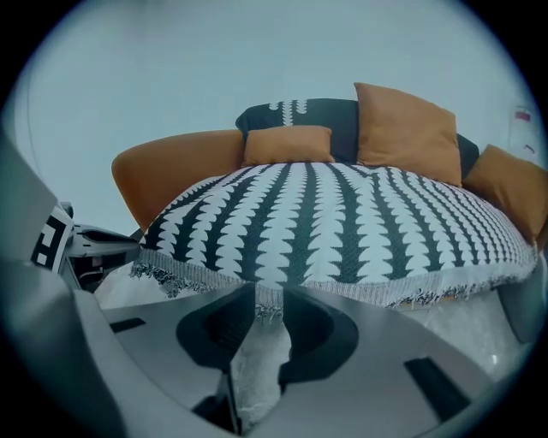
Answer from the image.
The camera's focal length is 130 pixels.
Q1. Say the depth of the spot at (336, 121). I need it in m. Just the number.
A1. 0.41

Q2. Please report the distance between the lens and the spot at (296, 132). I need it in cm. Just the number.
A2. 41

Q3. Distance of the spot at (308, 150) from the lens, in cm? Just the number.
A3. 41

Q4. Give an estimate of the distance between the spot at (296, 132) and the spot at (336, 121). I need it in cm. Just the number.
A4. 19

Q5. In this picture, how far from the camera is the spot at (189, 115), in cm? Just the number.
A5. 59

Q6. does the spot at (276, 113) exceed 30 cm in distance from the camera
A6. Yep.

